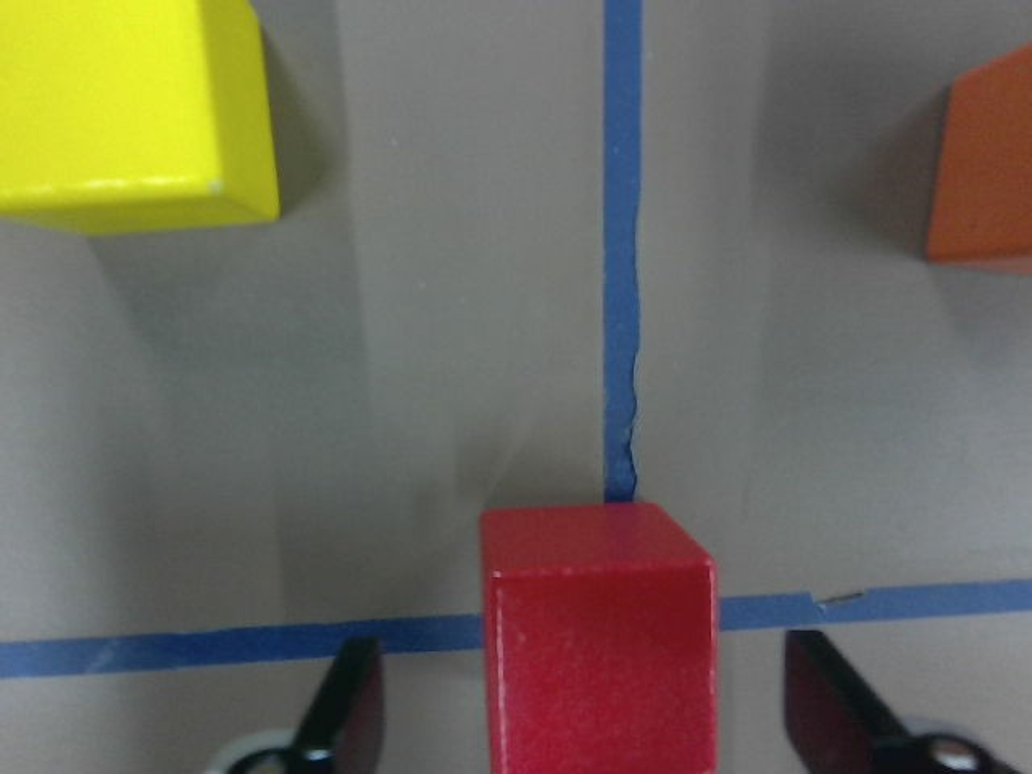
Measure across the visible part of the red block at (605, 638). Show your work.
True span ≈ 5.0 cm
Endpoints: (484, 638), (716, 638)
Apparent span = 716 − 484 = 232 px
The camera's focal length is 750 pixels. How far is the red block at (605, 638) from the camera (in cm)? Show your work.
Distance from the camera = focal length × true span ÷ apparent span = 750 × 5.0 ÷ 232 = 16.2 cm
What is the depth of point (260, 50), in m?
0.177
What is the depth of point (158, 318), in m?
0.187
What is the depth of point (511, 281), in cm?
19.4
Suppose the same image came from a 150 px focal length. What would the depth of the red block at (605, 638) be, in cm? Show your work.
Distance from the camera = focal length × true span ÷ apparent span = 150 × 5.0 ÷ 232 = 3.2 cm
